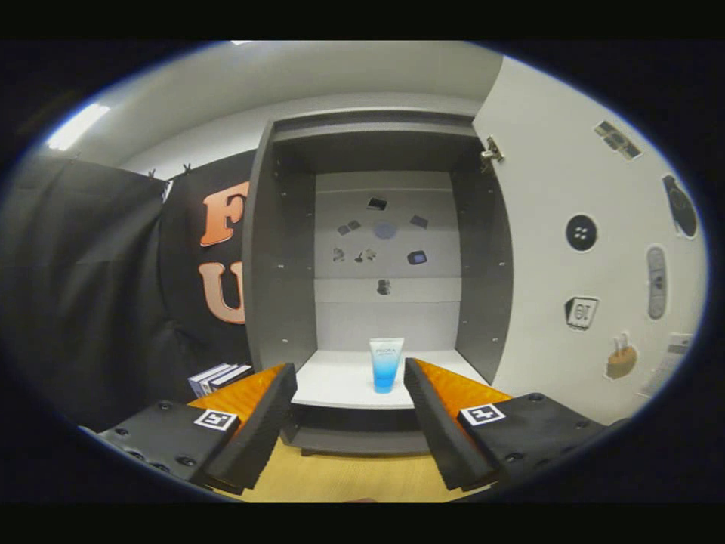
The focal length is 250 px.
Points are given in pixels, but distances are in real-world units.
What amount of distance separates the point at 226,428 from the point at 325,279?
63.2 centimetres

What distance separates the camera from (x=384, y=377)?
0.430 meters

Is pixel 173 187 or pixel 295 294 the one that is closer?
pixel 295 294

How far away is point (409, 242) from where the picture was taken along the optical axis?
0.691 metres

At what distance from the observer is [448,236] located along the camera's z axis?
26.84 inches

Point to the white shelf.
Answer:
(334, 385)

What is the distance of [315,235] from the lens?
69.9 cm

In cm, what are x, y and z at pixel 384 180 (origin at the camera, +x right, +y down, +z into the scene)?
(6.8, -31.1, 68.4)

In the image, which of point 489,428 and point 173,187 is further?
point 173,187

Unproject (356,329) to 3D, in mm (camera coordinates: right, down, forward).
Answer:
(-17, 188, 695)

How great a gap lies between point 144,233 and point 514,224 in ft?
5.134

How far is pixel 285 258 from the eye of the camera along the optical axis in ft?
1.648

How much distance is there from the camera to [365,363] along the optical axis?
0.603m

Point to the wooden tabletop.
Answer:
[350, 476]

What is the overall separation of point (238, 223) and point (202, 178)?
0.495 metres

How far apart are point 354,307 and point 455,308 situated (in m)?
0.294

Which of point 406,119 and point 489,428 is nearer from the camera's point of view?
point 489,428

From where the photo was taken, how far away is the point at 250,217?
375 millimetres

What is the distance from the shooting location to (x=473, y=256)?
0.556 metres

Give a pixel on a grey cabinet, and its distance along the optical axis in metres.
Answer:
(282, 249), 0.489 metres
